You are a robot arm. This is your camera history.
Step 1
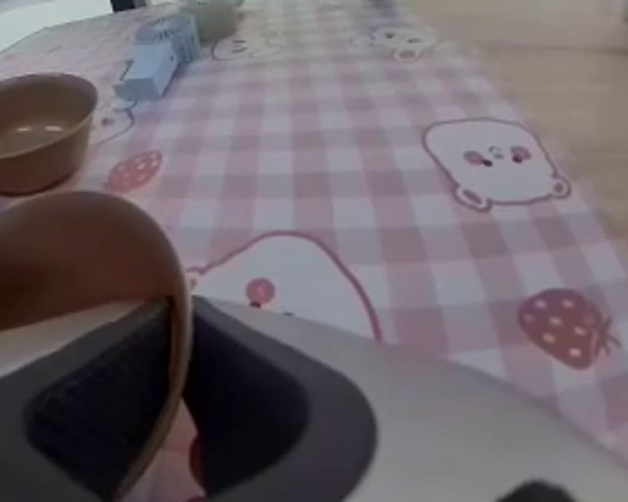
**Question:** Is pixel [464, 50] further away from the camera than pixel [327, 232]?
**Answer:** Yes.

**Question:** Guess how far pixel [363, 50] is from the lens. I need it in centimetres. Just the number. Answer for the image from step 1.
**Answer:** 30

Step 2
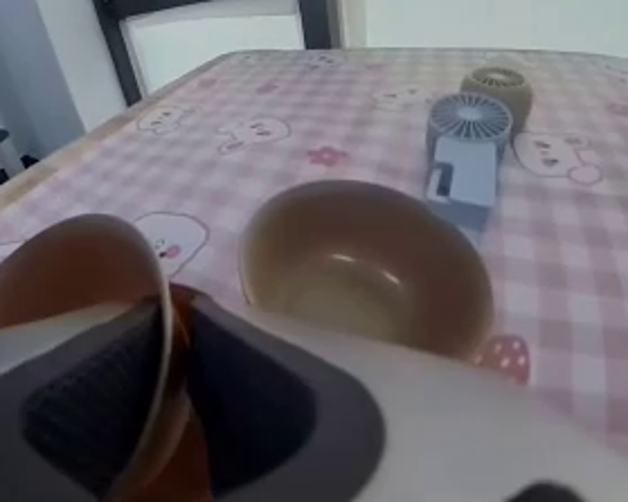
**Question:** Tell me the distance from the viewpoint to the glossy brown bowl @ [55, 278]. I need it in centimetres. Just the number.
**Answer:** 12

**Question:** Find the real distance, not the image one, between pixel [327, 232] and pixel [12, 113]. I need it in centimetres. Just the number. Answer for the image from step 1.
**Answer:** 24

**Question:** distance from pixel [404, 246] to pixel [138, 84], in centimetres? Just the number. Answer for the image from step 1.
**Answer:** 24

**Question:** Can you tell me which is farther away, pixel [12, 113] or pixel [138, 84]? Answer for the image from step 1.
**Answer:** pixel [138, 84]

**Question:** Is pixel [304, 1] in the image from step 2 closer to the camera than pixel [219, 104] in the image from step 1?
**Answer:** No.

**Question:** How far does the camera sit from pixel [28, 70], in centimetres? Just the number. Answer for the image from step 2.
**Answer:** 98

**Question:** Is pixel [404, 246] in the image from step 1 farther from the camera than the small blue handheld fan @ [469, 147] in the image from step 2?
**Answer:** No.

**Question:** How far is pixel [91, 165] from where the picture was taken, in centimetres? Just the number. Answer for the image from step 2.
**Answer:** 34

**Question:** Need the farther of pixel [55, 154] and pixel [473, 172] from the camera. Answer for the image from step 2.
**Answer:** pixel [55, 154]

